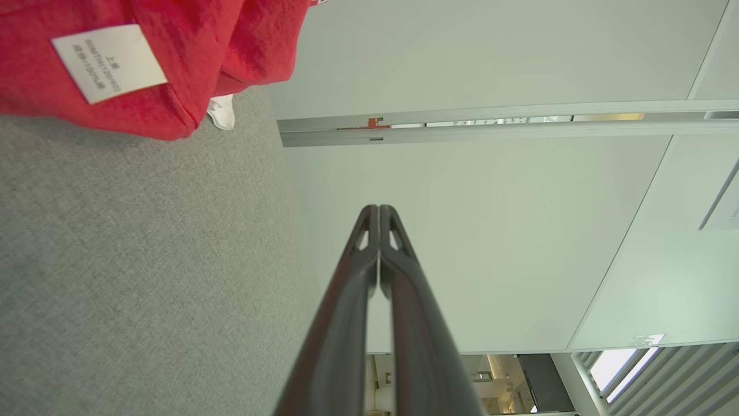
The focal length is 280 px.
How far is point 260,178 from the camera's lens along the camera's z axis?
0.31 m

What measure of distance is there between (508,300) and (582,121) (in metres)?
0.66

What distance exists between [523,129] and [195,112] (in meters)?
0.71

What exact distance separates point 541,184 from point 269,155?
71.2 centimetres

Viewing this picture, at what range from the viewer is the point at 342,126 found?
696mm

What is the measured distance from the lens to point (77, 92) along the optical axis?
0.11 meters

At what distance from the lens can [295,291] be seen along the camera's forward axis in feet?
1.34

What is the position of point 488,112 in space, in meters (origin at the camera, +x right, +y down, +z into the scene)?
(0.280, -0.197, 0.660)

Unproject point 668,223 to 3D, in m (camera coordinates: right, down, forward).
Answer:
(0.884, 0.082, 0.793)

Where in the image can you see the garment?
(231,45)

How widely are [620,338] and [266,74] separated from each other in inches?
62.37

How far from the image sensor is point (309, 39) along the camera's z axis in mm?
596

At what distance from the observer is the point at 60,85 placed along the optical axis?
0.10 metres

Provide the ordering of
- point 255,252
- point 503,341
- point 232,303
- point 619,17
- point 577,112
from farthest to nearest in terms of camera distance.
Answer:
point 503,341 → point 577,112 → point 619,17 → point 255,252 → point 232,303

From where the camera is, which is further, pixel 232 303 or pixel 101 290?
pixel 232 303

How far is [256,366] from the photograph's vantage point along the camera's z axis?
0.932 ft

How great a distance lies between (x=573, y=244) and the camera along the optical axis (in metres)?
0.85

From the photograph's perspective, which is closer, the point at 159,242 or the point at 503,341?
the point at 159,242
